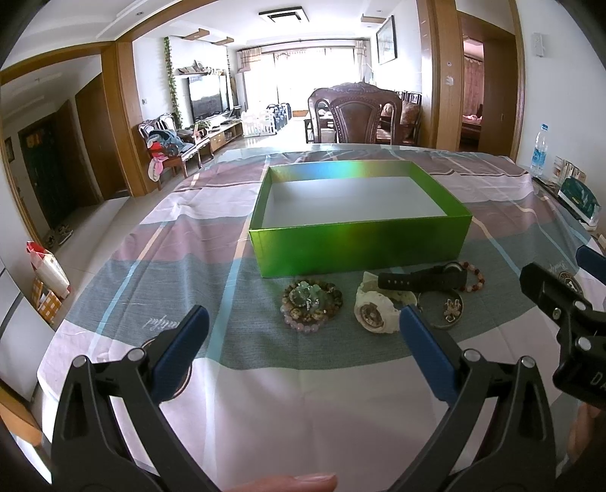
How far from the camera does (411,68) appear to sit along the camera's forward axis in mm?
2190

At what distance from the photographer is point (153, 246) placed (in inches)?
14.30

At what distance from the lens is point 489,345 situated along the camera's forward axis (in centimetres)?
17.3

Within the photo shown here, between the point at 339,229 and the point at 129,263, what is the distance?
357mm

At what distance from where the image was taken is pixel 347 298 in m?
0.255

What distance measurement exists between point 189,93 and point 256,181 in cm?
412.0

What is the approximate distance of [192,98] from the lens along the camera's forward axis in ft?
10.893

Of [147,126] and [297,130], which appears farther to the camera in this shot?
[297,130]

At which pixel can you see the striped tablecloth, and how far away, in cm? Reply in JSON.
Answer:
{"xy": [152, 242], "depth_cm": 37.2}

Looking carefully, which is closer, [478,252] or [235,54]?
[478,252]

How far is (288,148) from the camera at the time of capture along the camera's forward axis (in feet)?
2.456

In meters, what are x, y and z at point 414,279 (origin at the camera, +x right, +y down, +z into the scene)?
(0.120, 0.042, 0.229)

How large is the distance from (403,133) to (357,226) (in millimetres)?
2674

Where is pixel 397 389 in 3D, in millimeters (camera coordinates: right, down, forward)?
(83, 132, 163)

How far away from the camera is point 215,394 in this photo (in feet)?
0.553

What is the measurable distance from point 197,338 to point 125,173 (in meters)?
3.582

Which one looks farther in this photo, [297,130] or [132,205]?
[297,130]

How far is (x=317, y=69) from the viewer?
15.083ft
